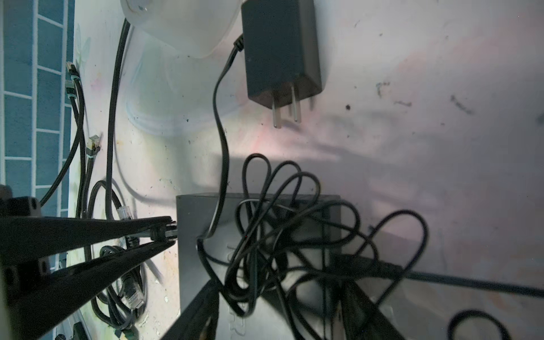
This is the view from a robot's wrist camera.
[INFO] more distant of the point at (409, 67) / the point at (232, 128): the point at (232, 128)
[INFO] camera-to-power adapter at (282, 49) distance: 9.1 cm
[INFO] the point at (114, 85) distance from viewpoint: 26.5 cm
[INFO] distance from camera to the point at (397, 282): 8.8 cm
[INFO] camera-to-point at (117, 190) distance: 27.5 cm
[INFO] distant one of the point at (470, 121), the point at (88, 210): the point at (88, 210)
